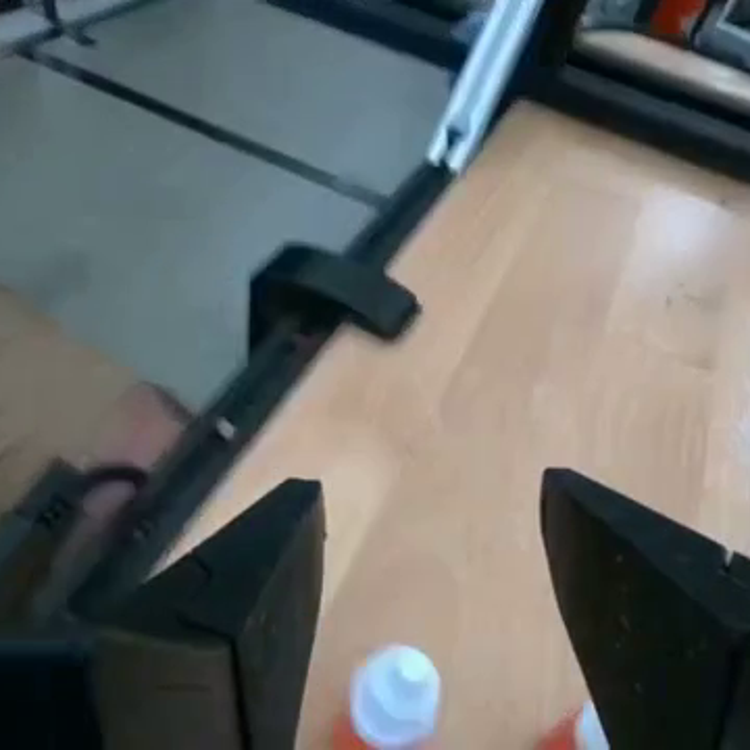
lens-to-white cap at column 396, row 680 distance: 12.9 centimetres
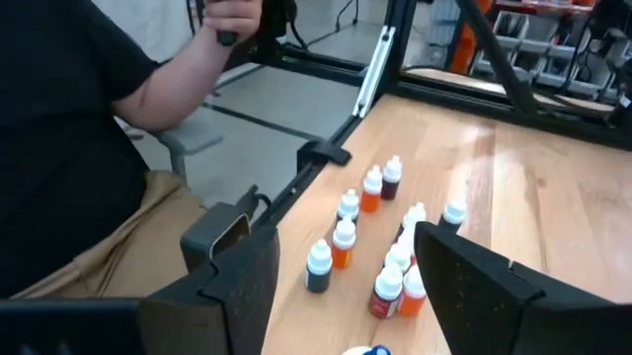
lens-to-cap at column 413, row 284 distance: 21.4 centimetres
